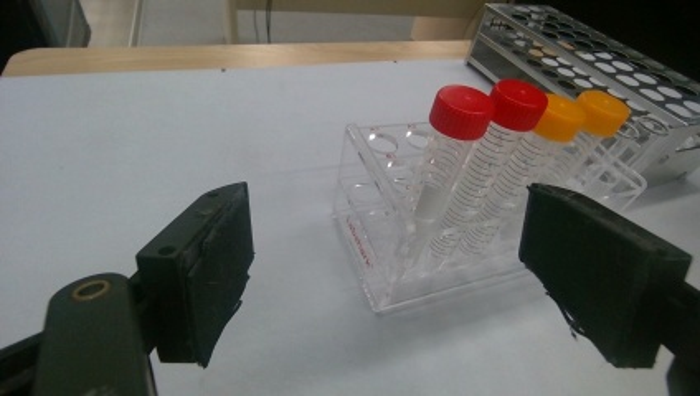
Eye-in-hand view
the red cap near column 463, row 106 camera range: 121 mm
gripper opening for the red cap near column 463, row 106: 20 mm
